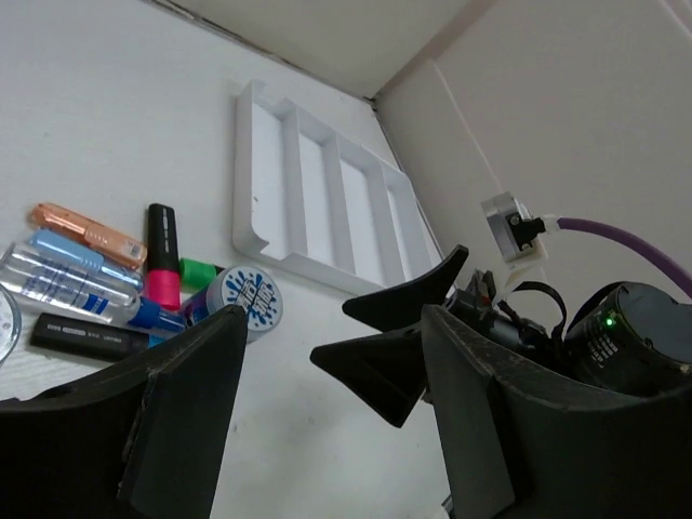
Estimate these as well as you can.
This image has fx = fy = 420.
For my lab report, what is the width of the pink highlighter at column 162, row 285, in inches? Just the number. 1.0
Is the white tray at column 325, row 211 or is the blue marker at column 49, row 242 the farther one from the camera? white tray
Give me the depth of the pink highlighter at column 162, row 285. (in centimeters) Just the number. 35.5
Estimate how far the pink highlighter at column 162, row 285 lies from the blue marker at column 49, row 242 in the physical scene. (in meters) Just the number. 0.086
